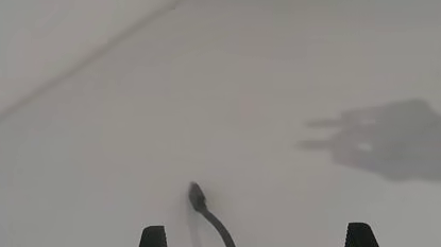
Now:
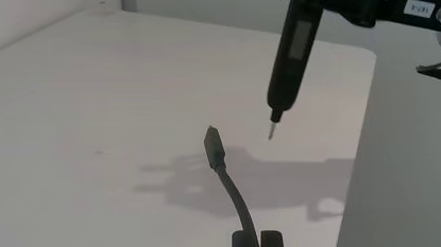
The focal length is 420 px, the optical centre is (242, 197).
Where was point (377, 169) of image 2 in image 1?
out of view
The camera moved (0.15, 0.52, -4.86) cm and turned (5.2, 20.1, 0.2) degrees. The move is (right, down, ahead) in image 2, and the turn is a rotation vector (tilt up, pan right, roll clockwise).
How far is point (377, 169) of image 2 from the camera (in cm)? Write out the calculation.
In image 1: out of view, so can't triangulate
Depth by eye ≈ 93.6 cm
